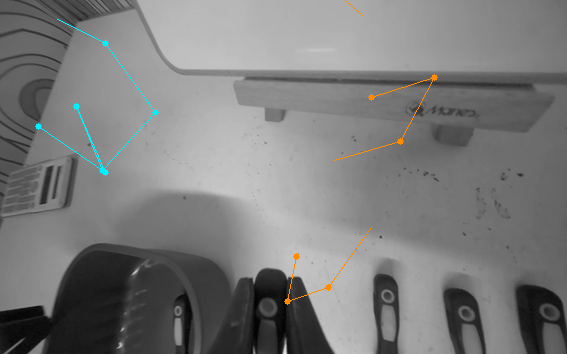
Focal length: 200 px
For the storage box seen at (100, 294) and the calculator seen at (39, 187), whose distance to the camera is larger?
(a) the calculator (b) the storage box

(a) the calculator

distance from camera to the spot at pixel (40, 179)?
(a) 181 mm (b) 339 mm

(b) 339 mm

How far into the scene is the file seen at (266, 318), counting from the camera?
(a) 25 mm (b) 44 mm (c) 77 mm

(c) 77 mm

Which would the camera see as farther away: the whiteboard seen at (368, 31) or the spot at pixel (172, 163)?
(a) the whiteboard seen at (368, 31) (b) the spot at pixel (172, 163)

(b) the spot at pixel (172, 163)

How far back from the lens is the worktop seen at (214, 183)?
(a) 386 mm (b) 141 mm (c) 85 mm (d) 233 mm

(d) 233 mm

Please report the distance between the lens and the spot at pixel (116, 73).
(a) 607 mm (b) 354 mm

(b) 354 mm

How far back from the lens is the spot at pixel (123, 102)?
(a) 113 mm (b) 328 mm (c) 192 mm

(b) 328 mm

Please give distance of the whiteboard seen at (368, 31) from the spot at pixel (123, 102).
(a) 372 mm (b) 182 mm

(a) 372 mm

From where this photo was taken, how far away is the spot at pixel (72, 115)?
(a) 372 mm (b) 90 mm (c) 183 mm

(a) 372 mm

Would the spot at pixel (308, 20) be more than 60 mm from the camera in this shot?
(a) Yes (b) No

(a) Yes

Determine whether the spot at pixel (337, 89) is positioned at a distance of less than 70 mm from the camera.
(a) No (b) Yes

(a) No

